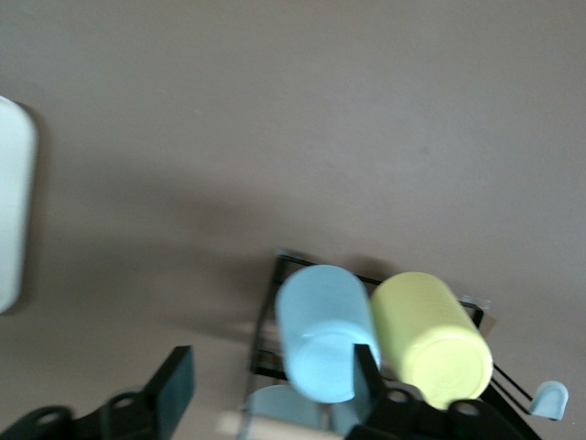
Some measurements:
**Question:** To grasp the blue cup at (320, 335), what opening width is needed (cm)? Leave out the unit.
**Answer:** 6.2

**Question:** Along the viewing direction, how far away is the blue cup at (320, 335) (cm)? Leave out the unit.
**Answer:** 21.8

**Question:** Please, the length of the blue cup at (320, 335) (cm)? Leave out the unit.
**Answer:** 10.0

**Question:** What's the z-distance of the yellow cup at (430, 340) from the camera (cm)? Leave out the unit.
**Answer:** 22.0

